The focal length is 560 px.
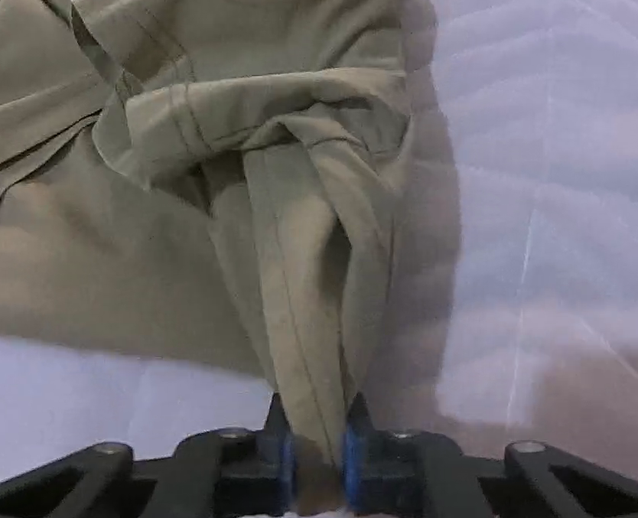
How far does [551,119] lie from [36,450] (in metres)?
0.24

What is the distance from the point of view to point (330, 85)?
0.15 metres

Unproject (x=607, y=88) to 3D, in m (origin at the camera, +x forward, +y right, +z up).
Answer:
(0.190, 0.111, 0.066)

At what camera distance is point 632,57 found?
19.1cm

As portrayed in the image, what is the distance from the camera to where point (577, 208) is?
0.597ft

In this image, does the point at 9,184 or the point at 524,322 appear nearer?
the point at 524,322

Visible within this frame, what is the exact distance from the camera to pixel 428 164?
200 millimetres

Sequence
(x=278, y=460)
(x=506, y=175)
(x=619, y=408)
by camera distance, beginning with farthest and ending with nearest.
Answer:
(x=506, y=175)
(x=619, y=408)
(x=278, y=460)

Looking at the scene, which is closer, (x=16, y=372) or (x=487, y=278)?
(x=487, y=278)

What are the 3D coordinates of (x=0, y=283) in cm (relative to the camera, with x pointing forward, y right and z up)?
(21.1, -13.4, -1.0)

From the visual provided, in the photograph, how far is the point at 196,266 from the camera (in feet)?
0.56

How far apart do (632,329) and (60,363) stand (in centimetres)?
21.5

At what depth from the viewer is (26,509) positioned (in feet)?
0.23

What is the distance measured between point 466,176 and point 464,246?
26 millimetres

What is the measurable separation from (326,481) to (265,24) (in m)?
0.13

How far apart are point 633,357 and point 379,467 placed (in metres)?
0.12

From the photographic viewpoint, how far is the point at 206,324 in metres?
0.19

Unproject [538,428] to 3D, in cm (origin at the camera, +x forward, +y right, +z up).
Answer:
(16.6, 7.0, -5.4)

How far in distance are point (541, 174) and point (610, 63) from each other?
5.9 cm

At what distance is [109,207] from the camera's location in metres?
0.18

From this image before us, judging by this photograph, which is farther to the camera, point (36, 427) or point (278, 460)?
point (36, 427)

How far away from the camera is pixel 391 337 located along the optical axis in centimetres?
18.6

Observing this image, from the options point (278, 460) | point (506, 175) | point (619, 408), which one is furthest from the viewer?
point (506, 175)
